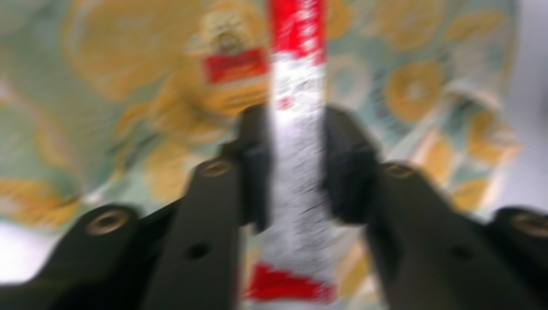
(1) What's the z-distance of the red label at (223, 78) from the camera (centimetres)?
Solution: Around 15.8 cm.
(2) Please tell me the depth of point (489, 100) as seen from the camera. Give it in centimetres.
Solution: Around 16.3 cm.
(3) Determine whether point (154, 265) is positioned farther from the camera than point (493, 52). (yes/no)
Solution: No.
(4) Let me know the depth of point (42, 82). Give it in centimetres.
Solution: Around 8.4 cm.
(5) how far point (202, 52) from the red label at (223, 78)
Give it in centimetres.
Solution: Around 2.0 cm.
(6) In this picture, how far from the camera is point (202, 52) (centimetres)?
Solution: Around 16.0 cm.
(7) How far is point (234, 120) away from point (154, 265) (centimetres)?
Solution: Around 10.2 cm.
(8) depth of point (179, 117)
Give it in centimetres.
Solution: Around 17.2 cm.
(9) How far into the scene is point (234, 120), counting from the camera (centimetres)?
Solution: Around 15.6 cm.
